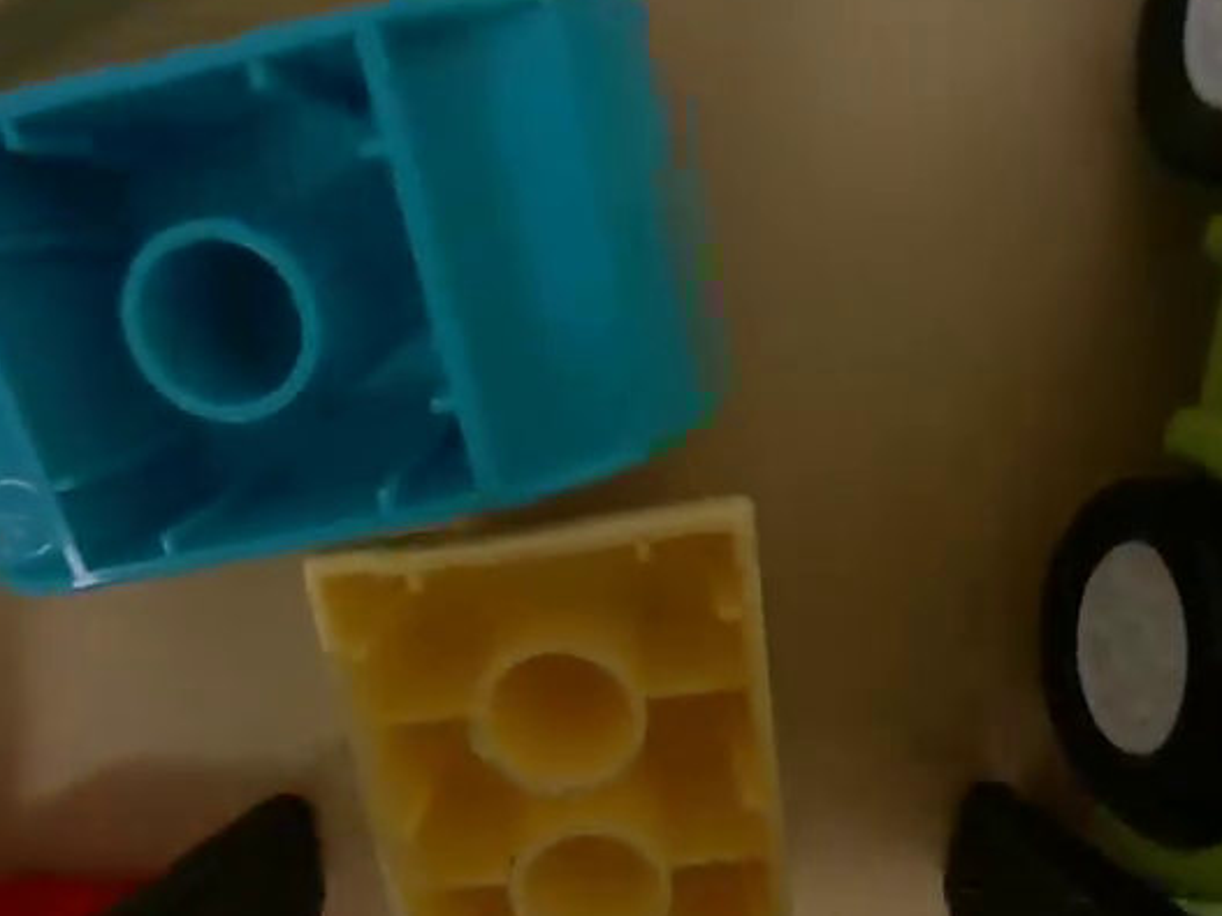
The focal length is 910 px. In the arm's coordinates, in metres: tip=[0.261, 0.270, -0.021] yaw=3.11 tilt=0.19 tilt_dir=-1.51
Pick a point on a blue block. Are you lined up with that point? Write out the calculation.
Blue block: pixel (541, 246)
Spot straight below the gripper: (636, 840)
Error right in the image ≈ -0.006 m
Error up in the image ≈ 0.060 m
Image right, in the arm's axes = (cos(yaw), sin(yaw)) = (cos(3.11), sin(3.11)) = (-1.000, 0.032)
Image up, in the arm's axes = (-sin(yaw), cos(yaw)) = (-0.032, -1.000)
Move = error right · image right + error up · image up = -0.006 · (-1.000, 0.032) + 0.060 · (-0.032, -1.000) = (0.004, -0.060) m
Goal = tip + move = (0.261, 0.270) + (0.004, -0.060) = (0.265, 0.210) m
Length of the move = √(0.004² + (-0.060)²) = 0.060 m
Lined up (within 0.02 m)? 0.060 ≥ 0.02, so no
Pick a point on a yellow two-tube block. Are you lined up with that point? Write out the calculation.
Yellow two-tube block: pixel (566, 794)
Spot straight below the gripper: (636, 840)
Error right in the image ≈ -0.006 m
Error up in the image ≈ 0.017 m
Image right, in the arm's axes = (cos(yaw), sin(yaw)) = (cos(3.11), sin(3.11)) = (-1.000, 0.032)
Image up, in the arm's axes = (-sin(yaw), cos(yaw)) = (-0.032, -1.000)
Move = error right · image right + error up · image up = -0.006 · (-1.000, 0.032) + 0.017 · (-0.032, -1.000) = (0.005, -0.017) m
Goal = tip + move = (0.261, 0.270) + (0.005, -0.017) = (0.266, 0.253) m
Length of the move = √(0.005² + (-0.017)²) = 0.018 m
Lined up (within 0.02 m)? 0.018 < 0.02, so yes
